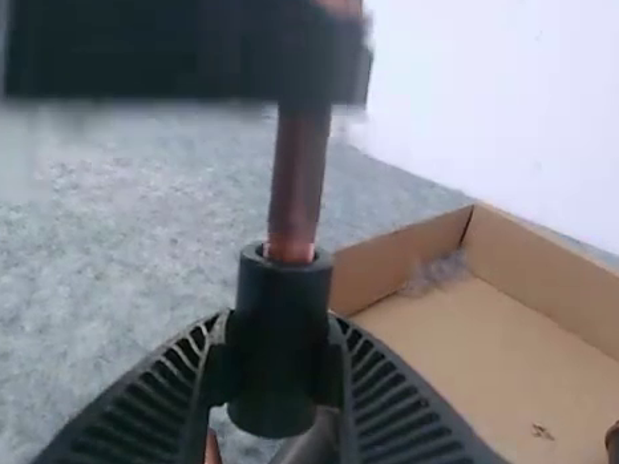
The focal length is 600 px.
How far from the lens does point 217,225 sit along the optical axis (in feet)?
1.254

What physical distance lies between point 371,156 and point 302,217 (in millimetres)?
453

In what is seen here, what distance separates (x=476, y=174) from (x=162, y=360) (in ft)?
1.448

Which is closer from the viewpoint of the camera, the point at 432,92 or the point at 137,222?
the point at 137,222

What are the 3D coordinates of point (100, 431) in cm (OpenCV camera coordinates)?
(-3.0, 2.9, 8.8)

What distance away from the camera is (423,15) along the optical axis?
48.7 cm

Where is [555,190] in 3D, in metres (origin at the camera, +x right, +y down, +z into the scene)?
(0.194, -0.033, 0.476)

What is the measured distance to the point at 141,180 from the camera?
0.420 metres

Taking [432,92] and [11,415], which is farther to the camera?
[432,92]

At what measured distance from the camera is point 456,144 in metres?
0.508

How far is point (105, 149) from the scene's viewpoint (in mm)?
456

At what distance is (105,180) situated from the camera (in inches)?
16.10

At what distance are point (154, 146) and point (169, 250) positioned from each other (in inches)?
6.30

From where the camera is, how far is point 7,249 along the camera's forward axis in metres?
0.312

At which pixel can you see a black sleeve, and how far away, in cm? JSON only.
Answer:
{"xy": [279, 329], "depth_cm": 11.6}

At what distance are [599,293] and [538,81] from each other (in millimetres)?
198

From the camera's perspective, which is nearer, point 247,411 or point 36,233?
point 247,411

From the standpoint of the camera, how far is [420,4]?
48.6 centimetres
